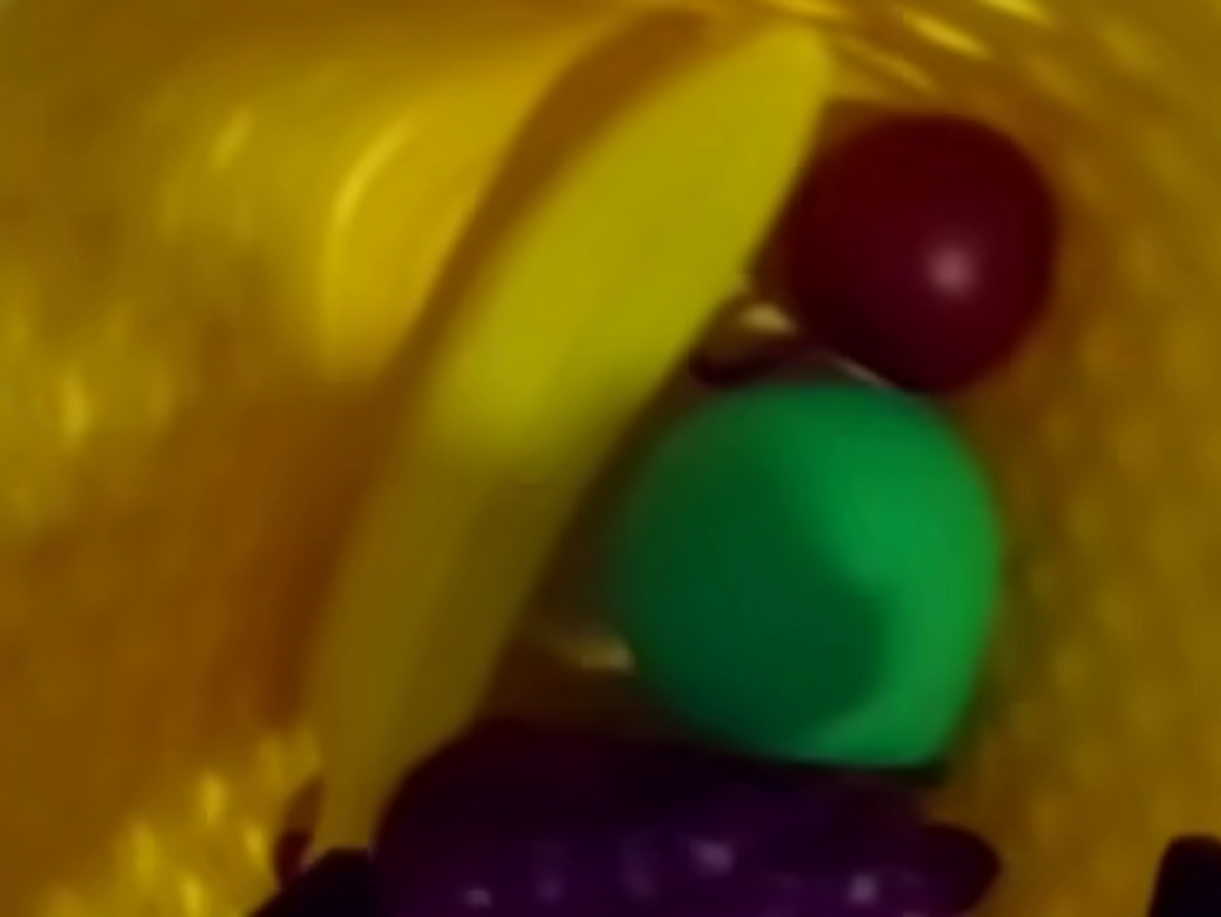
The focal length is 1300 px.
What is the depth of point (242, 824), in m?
0.216
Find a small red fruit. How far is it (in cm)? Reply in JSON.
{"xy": [924, 249], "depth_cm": 21.4}
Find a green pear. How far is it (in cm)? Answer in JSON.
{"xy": [807, 577], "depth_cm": 20.9}
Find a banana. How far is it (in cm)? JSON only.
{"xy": [540, 383], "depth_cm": 21.9}
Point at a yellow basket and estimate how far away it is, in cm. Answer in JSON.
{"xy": [122, 517], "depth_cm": 17.8}
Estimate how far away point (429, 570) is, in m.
0.222
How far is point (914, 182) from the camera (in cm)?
21.3
